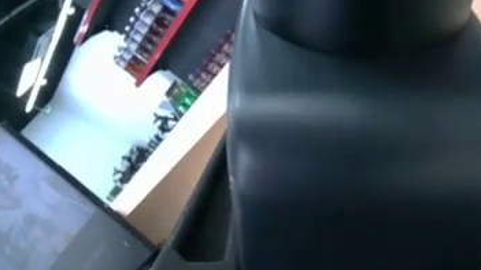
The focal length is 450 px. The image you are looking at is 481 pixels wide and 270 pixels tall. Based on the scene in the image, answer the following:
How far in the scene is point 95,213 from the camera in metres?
0.684

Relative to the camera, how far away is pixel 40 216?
718mm

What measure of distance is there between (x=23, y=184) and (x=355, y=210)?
73.1cm

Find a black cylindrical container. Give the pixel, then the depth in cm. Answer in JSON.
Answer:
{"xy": [369, 133], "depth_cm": 5.2}

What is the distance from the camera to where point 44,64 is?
537.7 centimetres

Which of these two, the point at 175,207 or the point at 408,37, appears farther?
the point at 175,207

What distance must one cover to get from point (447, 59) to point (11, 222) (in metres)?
0.791

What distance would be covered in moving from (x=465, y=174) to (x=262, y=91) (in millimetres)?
27

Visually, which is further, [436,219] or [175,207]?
[175,207]

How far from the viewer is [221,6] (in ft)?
7.325

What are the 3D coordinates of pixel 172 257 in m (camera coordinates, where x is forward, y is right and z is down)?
(0.084, -0.012, 0.022)

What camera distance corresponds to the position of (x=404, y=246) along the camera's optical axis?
59 mm

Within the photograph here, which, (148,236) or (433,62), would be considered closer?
(433,62)

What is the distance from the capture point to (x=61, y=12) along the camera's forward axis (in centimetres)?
540.8

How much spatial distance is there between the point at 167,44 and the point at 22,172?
180.9cm

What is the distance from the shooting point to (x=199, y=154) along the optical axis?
55.6 cm

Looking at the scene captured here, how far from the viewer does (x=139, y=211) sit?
67.8cm

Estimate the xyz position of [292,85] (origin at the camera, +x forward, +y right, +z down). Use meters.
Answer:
(0.056, 0.007, -0.006)
